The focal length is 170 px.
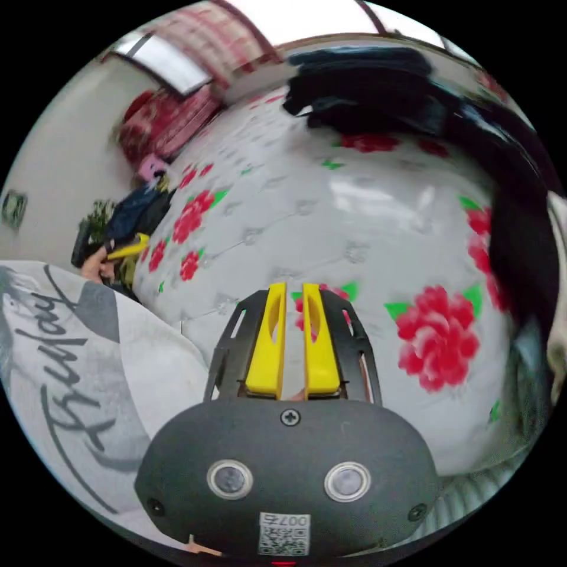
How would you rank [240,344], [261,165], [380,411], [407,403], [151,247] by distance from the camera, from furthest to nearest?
[151,247] > [261,165] > [407,403] > [240,344] > [380,411]

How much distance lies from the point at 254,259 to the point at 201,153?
863 millimetres

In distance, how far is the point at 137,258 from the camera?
56.7 cm

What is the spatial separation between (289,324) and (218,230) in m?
0.260

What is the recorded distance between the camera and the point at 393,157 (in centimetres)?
22.0

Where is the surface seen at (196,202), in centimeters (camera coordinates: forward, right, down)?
(43.5, -27.3, -27.1)

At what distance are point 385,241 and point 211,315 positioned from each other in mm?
301

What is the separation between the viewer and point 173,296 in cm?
34.7

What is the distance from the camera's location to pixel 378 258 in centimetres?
19.6

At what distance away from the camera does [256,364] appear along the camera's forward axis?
67 millimetres

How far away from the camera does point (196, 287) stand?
316 millimetres

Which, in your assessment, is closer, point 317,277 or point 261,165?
point 317,277

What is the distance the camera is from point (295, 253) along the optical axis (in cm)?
24.7

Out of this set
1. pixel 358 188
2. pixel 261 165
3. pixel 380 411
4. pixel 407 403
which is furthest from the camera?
pixel 261 165

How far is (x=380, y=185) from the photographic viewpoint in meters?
0.218

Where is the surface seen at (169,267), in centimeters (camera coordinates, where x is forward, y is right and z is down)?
(39.4, -31.7, -6.4)

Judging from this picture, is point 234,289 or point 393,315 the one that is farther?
point 234,289

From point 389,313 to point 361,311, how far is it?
0.035m

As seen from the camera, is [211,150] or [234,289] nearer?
[234,289]

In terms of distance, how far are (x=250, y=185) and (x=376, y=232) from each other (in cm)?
29.7

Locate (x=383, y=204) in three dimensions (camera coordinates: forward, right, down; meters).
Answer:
(0.210, 0.151, -0.131)

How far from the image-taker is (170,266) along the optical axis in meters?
0.394

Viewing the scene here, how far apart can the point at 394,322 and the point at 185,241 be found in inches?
18.94
